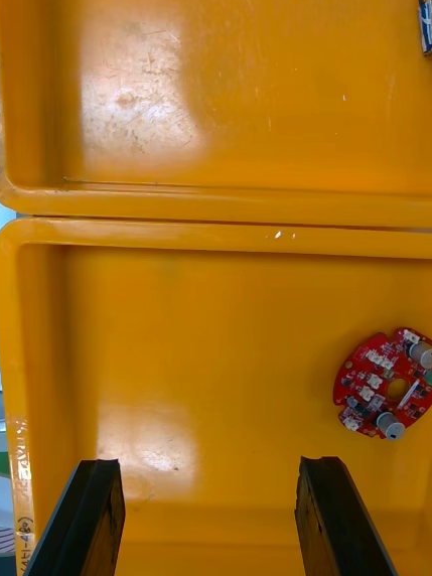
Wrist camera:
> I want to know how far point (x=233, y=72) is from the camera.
Around 10.4 inches.
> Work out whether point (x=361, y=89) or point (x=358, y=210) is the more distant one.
Point (x=361, y=89).
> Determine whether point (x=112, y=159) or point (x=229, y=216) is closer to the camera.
Point (x=229, y=216).
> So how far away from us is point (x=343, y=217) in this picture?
Around 8.8 inches.
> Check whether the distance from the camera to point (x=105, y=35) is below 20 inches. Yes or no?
Yes.
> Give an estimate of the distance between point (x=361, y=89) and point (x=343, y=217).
Around 4.2 inches.
